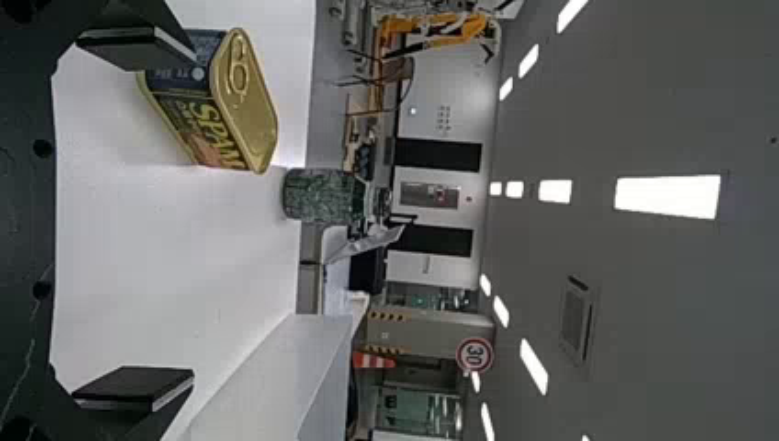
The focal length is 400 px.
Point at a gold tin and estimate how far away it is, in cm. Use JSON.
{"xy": [210, 98], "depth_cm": 22.7}
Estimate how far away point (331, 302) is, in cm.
134.2
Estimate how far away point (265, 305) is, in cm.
46.9
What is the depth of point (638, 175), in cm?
341.8
